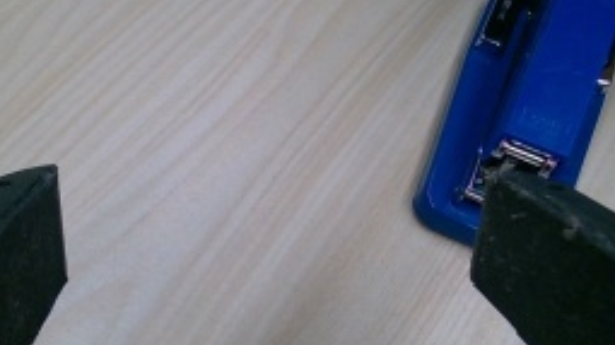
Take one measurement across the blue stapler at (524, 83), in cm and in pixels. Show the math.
Physical size ≈ 5.6 cm
Edge pixels: (463, 62), (599, 110)
Size in pixels = √((599 − 463)² + (110 − 62)²) = 144 px
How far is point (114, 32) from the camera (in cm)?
24.1
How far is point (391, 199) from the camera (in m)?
0.201
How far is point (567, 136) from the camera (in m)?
0.169
